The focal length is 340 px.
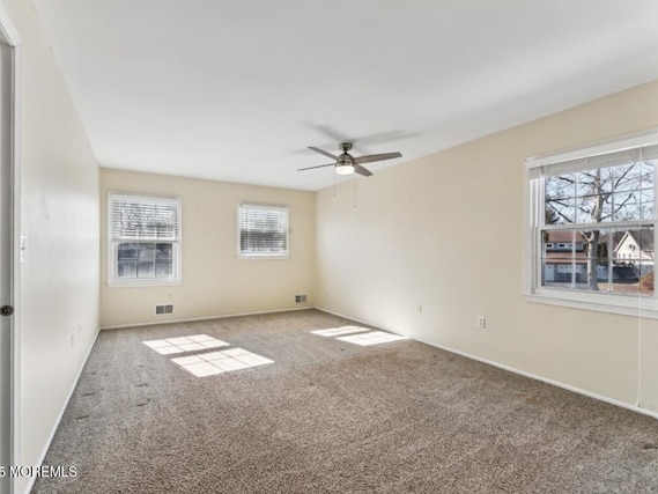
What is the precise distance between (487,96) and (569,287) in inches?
75.8

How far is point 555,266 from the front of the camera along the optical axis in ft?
10.8

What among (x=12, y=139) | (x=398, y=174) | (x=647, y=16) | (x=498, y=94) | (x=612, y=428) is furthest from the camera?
(x=398, y=174)

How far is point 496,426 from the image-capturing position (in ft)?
7.85

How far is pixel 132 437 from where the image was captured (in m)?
2.24

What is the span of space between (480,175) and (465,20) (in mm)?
2166

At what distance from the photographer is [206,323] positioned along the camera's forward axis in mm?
5652

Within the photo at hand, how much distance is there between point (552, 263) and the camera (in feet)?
10.9

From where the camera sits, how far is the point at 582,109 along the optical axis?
2.97 metres

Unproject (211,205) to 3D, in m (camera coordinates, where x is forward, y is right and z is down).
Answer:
(6.05, -2.10, -0.74)

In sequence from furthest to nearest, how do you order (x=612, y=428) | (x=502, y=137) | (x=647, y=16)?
1. (x=502, y=137)
2. (x=612, y=428)
3. (x=647, y=16)

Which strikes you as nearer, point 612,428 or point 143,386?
point 612,428

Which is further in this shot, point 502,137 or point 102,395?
point 502,137

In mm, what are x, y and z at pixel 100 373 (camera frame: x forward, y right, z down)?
(3386, -2270, 1251)

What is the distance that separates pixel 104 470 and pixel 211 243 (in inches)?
174

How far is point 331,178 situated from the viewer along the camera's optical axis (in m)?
5.92

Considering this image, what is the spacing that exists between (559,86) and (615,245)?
56.3 inches

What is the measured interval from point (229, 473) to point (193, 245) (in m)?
4.57

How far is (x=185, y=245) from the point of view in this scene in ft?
19.1

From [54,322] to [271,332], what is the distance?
10.0 ft

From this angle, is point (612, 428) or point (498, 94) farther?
point (498, 94)

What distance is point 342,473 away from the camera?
1.89 meters

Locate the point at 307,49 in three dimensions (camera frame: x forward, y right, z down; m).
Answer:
(2.21, -0.14, -1.29)
